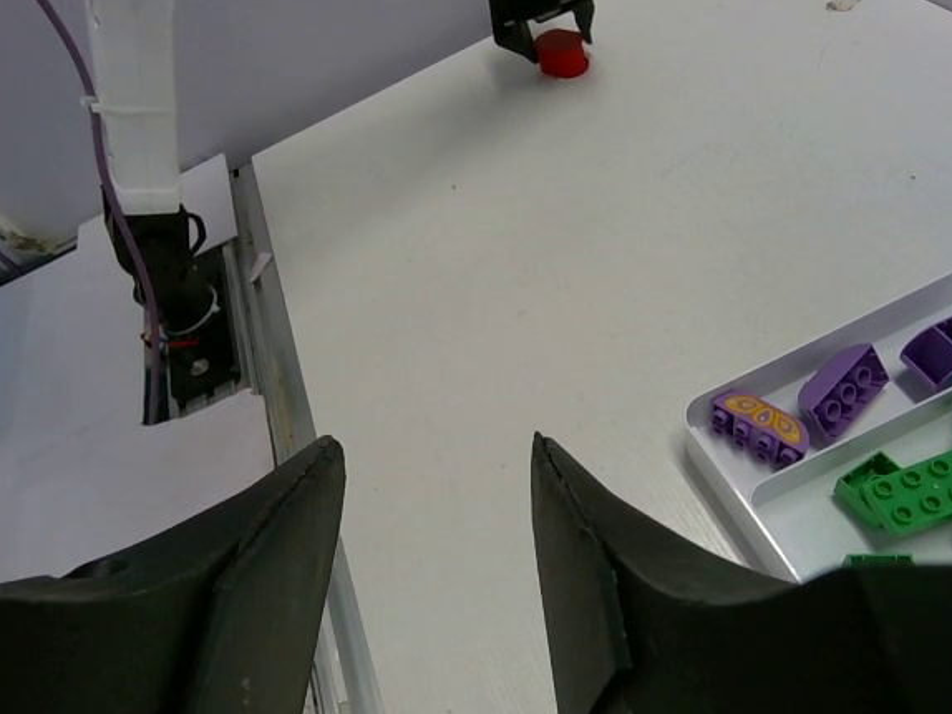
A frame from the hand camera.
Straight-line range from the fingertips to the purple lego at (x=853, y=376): 0.365 m.
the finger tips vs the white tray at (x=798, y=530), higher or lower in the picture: Higher.
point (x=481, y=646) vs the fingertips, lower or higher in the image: Lower.
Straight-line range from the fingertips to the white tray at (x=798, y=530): 0.331 m.
